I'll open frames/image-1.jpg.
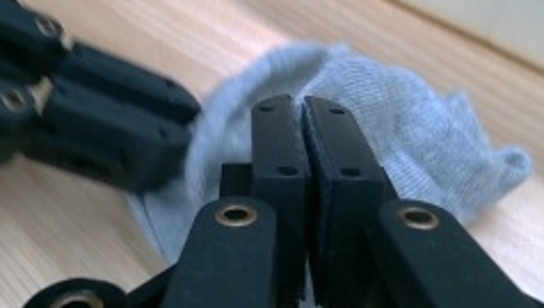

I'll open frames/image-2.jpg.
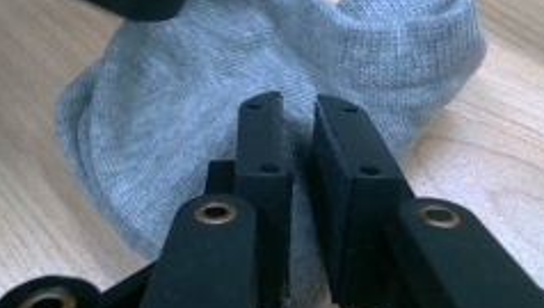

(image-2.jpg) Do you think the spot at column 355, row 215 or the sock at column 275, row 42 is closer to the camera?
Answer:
the spot at column 355, row 215
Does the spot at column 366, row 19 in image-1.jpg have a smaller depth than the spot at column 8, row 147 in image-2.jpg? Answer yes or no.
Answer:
no
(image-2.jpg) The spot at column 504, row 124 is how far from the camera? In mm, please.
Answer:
125 mm
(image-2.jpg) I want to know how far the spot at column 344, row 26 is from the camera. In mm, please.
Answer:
91 mm
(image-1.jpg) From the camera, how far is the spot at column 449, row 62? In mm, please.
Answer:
183 mm
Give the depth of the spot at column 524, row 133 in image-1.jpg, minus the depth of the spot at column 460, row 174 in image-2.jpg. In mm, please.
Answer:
46 mm
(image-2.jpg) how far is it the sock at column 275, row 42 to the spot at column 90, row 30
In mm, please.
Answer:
78 mm
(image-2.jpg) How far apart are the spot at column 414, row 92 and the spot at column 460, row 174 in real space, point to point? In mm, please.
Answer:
34 mm
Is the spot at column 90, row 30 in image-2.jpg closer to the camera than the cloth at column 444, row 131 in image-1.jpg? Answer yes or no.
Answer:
no
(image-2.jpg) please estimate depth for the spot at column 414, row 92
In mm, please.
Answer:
95 mm
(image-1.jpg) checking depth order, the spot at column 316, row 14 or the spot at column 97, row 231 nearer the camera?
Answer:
the spot at column 97, row 231
